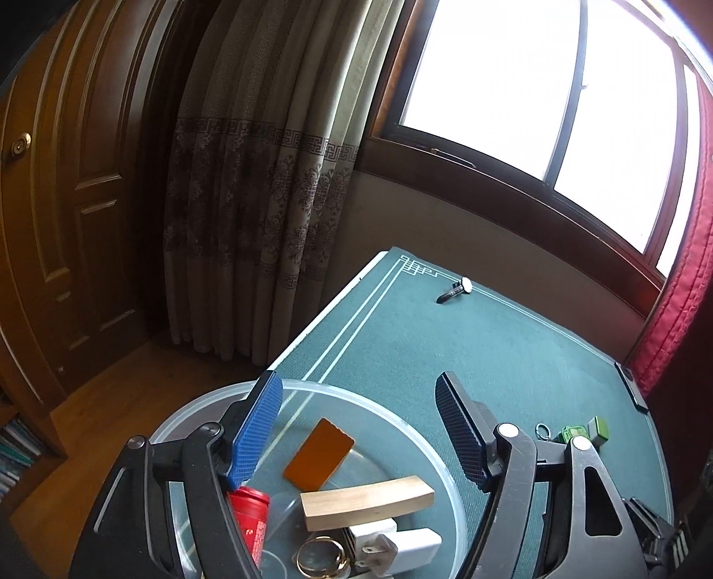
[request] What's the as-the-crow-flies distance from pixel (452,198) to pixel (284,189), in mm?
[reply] 459 mm.
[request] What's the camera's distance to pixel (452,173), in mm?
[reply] 648 mm.
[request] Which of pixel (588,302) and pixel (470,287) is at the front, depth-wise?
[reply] Pixel (470,287).
